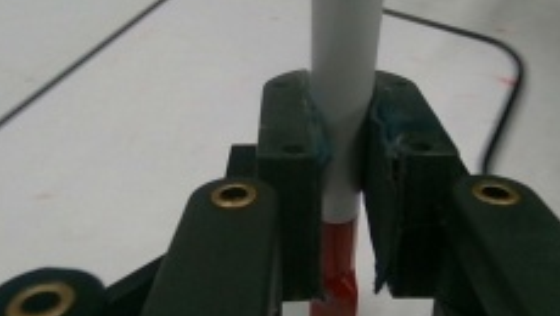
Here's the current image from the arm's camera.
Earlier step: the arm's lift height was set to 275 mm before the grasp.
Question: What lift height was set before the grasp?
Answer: The lift height was set to 275 mm.

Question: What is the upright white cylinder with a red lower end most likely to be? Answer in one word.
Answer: Marker

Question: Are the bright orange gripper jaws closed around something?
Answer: The jaws are closed around something, but they are dark, not bright orange.

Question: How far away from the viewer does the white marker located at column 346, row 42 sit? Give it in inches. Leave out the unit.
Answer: 4

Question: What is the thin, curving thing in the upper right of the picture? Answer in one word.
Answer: Cable

